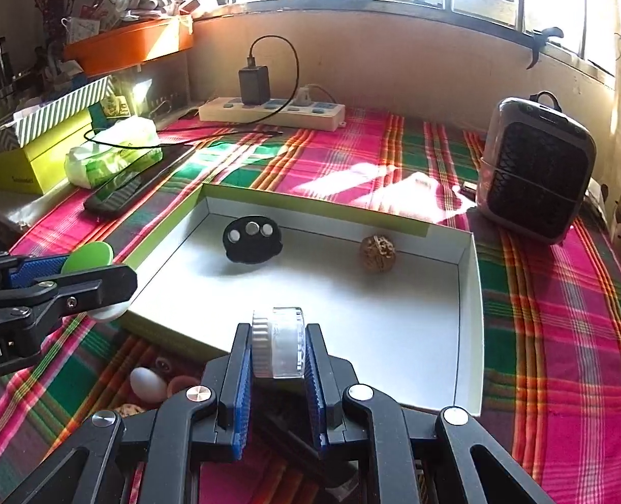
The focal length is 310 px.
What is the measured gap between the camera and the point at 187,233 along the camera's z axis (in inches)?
10.50

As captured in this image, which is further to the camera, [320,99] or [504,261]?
[320,99]

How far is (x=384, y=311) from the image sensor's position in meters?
0.214

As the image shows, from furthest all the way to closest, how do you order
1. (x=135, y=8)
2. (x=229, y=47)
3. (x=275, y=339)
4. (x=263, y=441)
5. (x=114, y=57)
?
(x=229, y=47) > (x=114, y=57) > (x=135, y=8) > (x=263, y=441) > (x=275, y=339)

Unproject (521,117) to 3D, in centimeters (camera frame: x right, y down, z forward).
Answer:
(19.5, -12.0, 21.7)

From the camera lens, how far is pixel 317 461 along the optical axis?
124mm

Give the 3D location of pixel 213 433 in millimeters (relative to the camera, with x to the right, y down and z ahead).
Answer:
(-23, 45, 66)

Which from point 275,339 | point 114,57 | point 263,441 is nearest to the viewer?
point 275,339

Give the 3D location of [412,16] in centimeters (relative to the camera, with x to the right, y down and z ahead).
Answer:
(19.1, -40.7, 41.1)

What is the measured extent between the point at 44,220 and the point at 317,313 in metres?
0.373

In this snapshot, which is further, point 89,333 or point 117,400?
point 89,333

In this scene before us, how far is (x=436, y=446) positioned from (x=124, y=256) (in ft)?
0.934

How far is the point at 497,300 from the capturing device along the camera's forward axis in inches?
8.76

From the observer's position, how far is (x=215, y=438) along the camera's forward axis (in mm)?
64

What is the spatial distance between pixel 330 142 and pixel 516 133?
0.852 ft

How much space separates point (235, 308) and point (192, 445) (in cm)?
15.6

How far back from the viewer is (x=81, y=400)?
0.151 metres

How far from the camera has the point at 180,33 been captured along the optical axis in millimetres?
461

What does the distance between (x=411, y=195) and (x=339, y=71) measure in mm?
342

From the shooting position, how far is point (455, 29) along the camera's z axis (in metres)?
0.395

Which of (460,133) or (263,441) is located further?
(460,133)

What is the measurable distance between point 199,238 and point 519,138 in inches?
12.21

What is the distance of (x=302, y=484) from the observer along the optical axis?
131 millimetres
